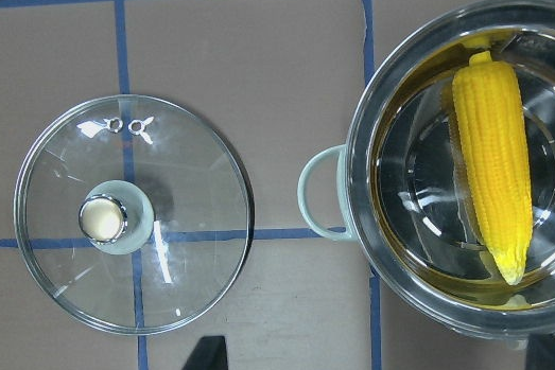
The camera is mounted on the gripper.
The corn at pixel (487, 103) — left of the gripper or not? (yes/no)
no

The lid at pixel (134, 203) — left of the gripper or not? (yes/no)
yes

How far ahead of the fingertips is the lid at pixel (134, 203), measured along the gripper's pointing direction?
11.5 inches

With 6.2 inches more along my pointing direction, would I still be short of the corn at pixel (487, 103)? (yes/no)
yes

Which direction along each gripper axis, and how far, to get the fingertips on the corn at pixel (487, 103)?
right by 3.8 inches, then up by 3.4 inches, then forward by 9.6 inches

